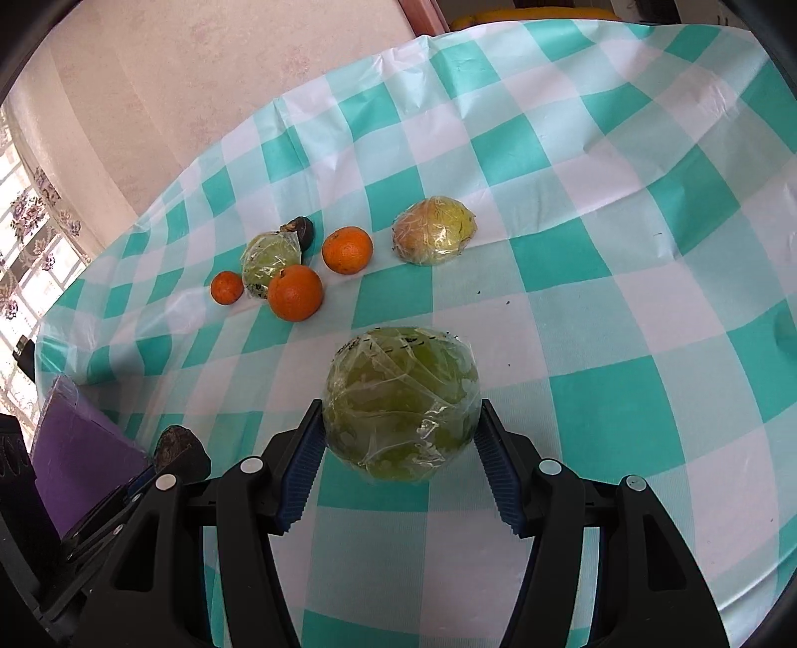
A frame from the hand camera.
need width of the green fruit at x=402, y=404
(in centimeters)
5.4 cm
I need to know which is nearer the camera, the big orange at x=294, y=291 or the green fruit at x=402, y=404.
the green fruit
